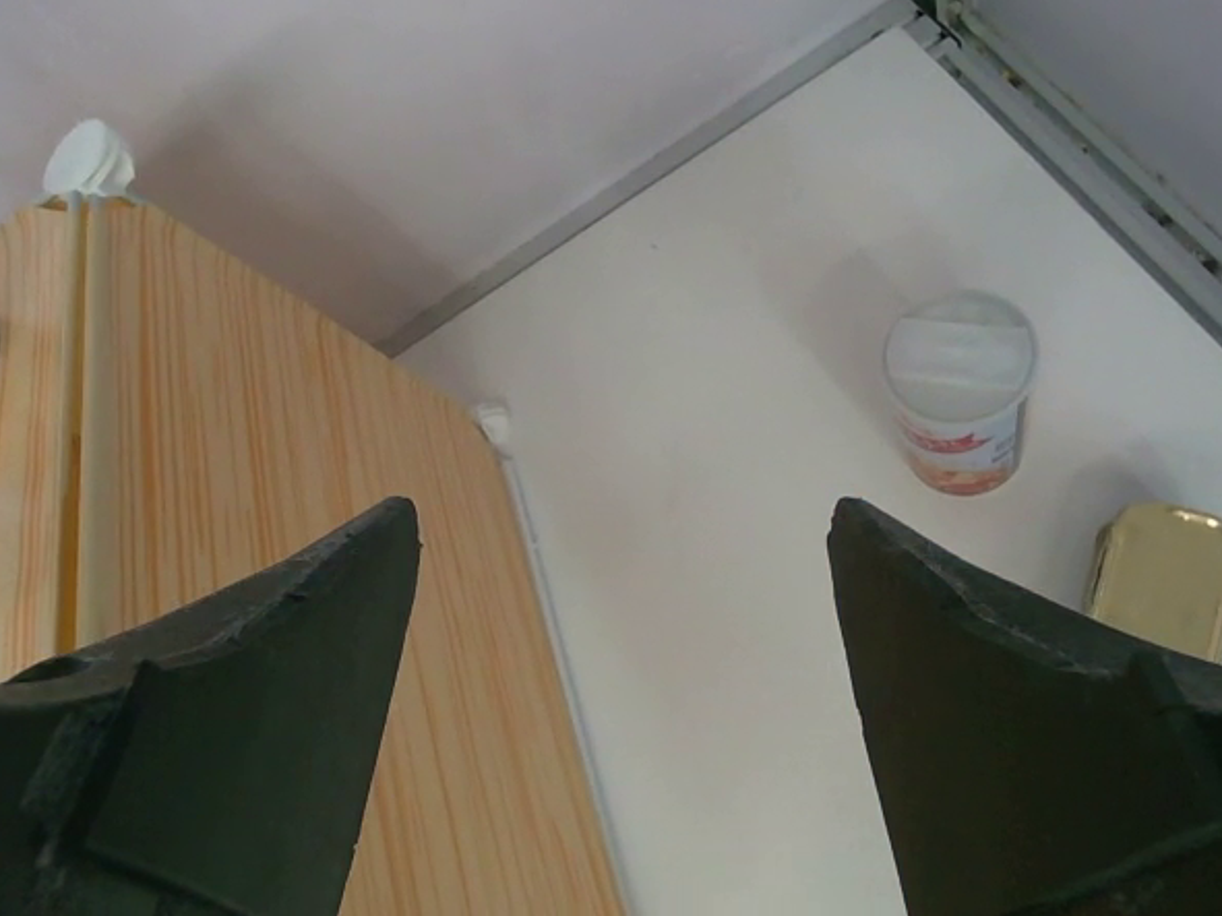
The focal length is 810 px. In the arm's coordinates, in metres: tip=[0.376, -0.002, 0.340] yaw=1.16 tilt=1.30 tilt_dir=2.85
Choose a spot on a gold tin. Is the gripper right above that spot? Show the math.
Gold tin: at (1167, 557)
Going straight down, the gripper lands at: (861, 662)
Error right in the picture ≈ 0.144 m
Error up in the picture ≈ 0.035 m
Picture right, in the arm's axes = (cos(yaw), sin(yaw)) = (cos(1.16), sin(1.16)) = (0.399, 0.917)
Picture up, in the arm's axes = (-sin(yaw), cos(yaw)) = (-0.917, 0.399)
Move = error right * picture right + error up * picture up = 0.144 * (0.399, 0.917) + 0.035 * (-0.917, 0.399) = (0.025, 0.146) m
New position = tip + move = (0.376, -0.002) + (0.025, 0.146) = (0.401, 0.144) m
Length of the move = sqrt(0.025^2 + 0.146^2) = 0.148 m
Lined up (within 0.02 m)? 0.148 >= 0.02, so no
